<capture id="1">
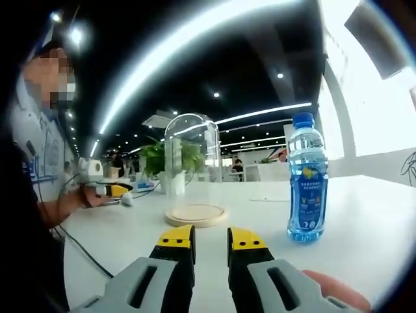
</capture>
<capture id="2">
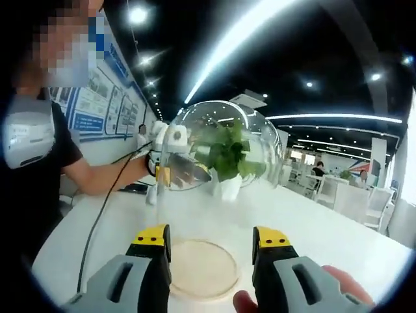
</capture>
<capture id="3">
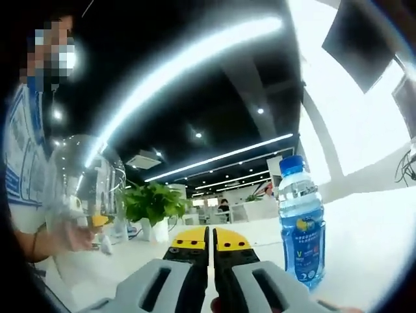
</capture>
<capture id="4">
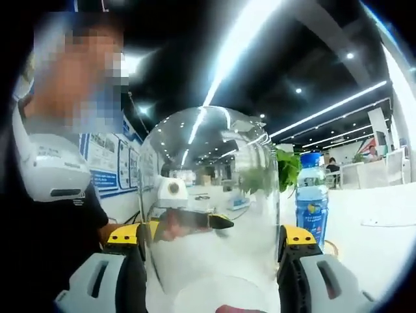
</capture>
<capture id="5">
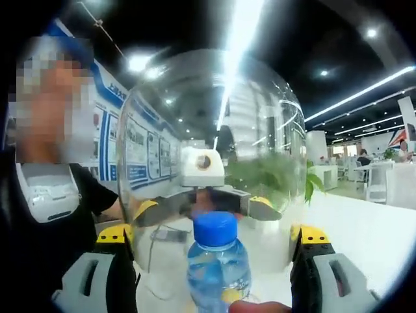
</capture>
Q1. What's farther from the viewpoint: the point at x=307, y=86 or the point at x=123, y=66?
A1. point at x=307, y=86

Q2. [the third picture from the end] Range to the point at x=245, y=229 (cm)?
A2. 75.5

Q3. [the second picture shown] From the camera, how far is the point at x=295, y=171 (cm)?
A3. 415.9

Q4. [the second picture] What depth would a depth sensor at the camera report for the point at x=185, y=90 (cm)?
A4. 415.7

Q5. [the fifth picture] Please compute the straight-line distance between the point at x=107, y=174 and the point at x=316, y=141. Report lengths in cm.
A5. 680.0

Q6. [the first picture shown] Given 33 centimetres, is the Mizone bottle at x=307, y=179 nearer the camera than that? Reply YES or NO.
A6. YES

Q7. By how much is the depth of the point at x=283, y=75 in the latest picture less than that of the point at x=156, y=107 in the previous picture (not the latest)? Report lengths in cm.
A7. 91.4

